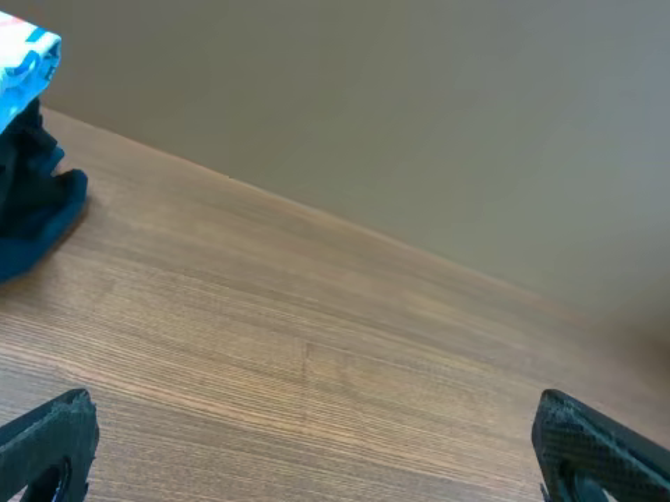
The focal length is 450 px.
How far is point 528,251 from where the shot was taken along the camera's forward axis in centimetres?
69.6

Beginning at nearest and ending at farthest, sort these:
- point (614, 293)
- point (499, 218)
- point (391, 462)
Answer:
point (391, 462)
point (499, 218)
point (614, 293)

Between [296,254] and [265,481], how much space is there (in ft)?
0.907

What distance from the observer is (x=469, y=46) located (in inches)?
21.19

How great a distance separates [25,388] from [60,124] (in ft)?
1.277

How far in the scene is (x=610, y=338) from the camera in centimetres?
70.7

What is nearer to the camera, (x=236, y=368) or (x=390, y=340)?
(x=236, y=368)

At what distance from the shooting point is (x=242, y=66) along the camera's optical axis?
538 millimetres

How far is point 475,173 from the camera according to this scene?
0.624m

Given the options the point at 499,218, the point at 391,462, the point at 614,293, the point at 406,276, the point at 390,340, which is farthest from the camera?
the point at 614,293

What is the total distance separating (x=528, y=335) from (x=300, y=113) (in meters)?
0.407

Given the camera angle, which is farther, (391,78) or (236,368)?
(391,78)

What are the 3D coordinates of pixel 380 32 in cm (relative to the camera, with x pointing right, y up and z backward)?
(5.2, 25.3, -52.5)

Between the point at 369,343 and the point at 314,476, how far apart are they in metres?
0.160

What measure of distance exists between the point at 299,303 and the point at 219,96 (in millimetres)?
290

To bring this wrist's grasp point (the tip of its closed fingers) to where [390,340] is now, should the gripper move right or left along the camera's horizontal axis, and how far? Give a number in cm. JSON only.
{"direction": "right", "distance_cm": 5.8}

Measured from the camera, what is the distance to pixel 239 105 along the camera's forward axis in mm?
562

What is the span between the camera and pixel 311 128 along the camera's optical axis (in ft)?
1.910

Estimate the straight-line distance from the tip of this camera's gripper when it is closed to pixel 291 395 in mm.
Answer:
250

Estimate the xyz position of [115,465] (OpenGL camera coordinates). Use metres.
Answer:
(-0.118, -0.115, -0.238)

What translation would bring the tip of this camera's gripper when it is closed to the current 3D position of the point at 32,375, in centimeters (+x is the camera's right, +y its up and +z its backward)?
(-17.4, -4.0, -16.3)

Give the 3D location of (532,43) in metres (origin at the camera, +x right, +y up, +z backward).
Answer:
(0.233, 0.245, -0.540)

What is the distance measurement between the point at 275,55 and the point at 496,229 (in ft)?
1.286

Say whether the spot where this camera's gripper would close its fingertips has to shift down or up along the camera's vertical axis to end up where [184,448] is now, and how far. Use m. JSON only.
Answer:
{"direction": "down", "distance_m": 0.083}

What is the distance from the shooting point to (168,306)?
0.355 m

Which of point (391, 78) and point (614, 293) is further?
point (614, 293)

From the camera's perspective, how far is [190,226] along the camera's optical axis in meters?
0.463
